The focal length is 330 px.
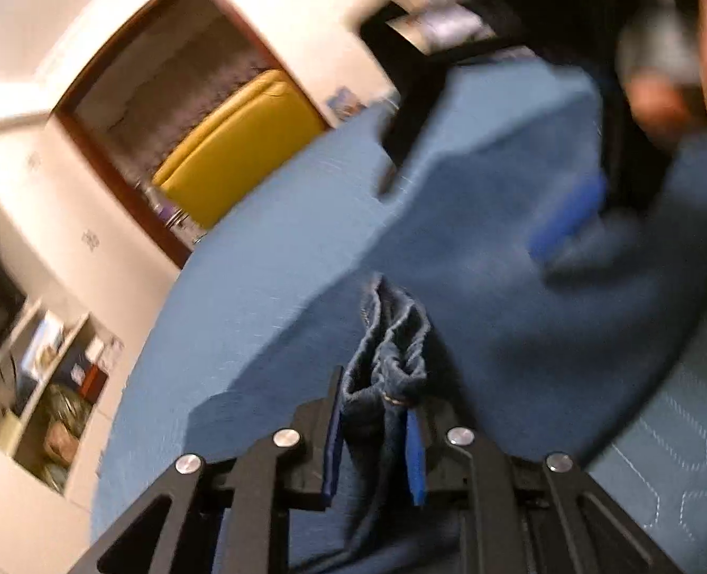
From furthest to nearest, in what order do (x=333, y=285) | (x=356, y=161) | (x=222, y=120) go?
1. (x=222, y=120)
2. (x=356, y=161)
3. (x=333, y=285)

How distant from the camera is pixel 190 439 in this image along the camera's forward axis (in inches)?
11.31

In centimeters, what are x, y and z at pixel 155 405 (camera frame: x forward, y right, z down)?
(42.7, -31.8, 18.2)

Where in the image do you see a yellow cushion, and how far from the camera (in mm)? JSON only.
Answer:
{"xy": [235, 144], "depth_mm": 1389}

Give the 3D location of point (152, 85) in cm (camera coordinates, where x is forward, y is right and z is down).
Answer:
(263.9, -228.0, -225.2)

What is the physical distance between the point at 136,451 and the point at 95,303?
5.319 feet

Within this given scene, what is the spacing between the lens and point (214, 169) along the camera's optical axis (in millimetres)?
1425

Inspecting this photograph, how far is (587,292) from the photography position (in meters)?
0.143

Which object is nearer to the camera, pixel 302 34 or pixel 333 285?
pixel 333 285

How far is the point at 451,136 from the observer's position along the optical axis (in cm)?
46.2

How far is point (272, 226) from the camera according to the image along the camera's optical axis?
27.77 inches

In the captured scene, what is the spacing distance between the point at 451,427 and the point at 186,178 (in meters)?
1.670

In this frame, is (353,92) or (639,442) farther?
(353,92)

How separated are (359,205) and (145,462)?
465 millimetres

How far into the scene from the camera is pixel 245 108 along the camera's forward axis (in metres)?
1.320

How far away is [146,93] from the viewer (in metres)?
2.658

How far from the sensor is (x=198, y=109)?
2.960 m

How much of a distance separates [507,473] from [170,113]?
160.28 inches
